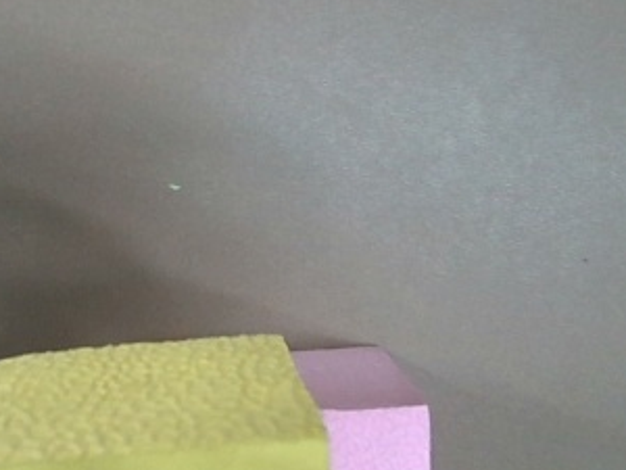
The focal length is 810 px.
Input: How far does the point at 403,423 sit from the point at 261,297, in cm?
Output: 7.3
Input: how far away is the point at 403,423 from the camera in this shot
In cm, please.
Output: 23.4
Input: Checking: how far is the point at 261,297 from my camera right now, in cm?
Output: 28.4
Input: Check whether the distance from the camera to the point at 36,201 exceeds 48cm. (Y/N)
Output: N
